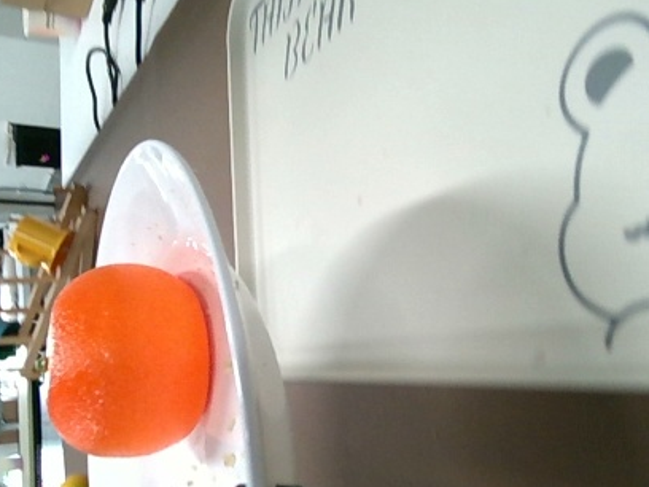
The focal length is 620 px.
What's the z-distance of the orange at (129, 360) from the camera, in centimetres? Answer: 20.9
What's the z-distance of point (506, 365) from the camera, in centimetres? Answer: 22.0
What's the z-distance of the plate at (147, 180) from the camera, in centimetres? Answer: 23.5
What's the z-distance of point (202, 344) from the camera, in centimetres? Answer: 22.6
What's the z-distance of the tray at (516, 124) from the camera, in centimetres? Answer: 22.4
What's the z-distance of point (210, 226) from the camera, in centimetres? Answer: 17.1
